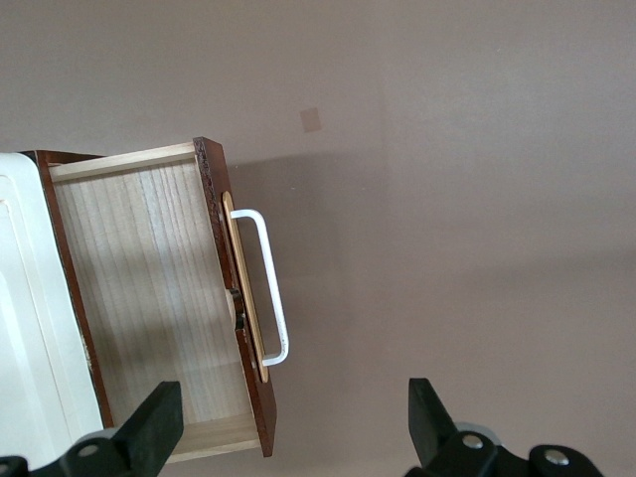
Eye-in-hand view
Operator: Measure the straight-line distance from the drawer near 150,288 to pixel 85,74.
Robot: 0.317 meters
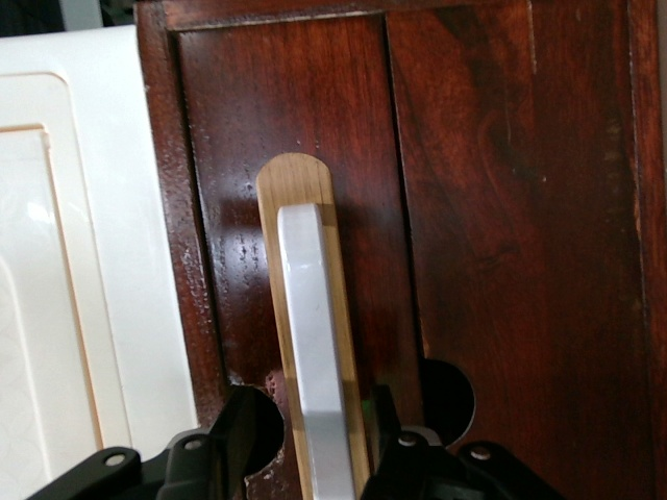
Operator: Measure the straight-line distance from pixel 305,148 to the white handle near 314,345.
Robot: 0.075 meters
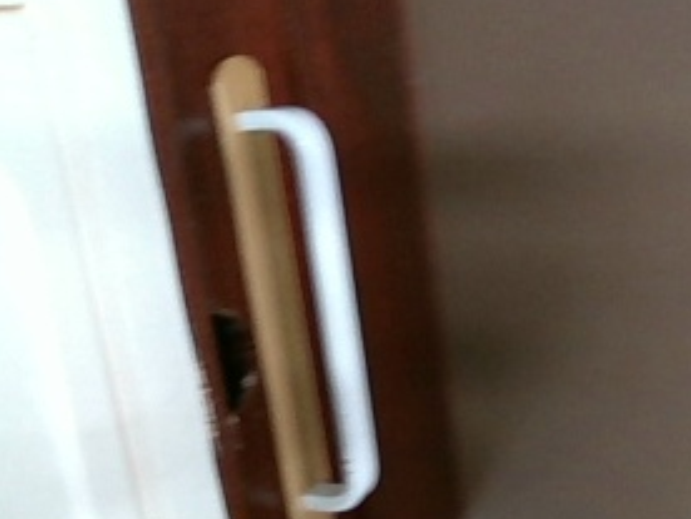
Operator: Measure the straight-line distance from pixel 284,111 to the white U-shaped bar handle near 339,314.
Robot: 0.083 meters
